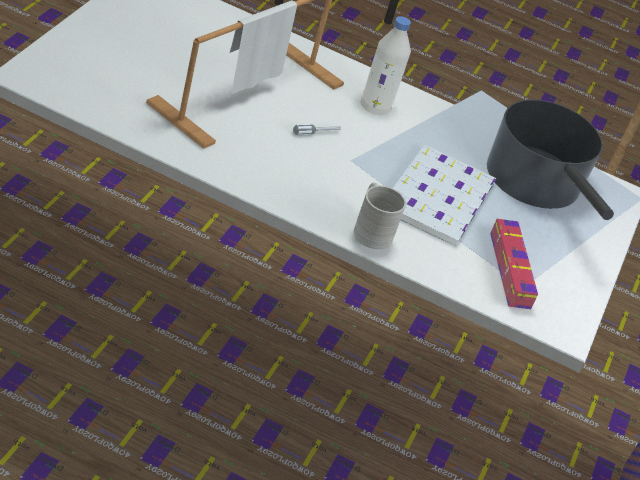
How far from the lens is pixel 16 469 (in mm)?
2590

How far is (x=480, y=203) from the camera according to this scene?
2367 mm

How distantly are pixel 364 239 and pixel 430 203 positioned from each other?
0.602 feet

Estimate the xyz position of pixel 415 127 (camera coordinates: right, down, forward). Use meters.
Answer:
(0.192, -0.226, 2.532)

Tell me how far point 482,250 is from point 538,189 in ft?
0.656

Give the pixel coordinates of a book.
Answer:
(442, 194)

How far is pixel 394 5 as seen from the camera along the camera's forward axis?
4213 millimetres

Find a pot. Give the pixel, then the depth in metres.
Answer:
(551, 141), 2.551 metres

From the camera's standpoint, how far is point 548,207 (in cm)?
243.0

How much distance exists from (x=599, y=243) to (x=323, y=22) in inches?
27.53

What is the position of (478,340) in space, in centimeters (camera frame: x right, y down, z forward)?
(40.4, 25.6, 320.3)

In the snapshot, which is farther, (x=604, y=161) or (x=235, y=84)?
(x=604, y=161)

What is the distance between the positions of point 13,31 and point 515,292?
2115 millimetres

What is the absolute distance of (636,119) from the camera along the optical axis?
359.8 centimetres

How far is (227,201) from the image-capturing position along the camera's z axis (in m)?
2.256

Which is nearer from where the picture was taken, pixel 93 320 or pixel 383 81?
pixel 383 81

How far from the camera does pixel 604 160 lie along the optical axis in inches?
155.54

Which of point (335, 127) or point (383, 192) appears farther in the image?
point (335, 127)

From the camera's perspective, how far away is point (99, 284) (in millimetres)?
3037
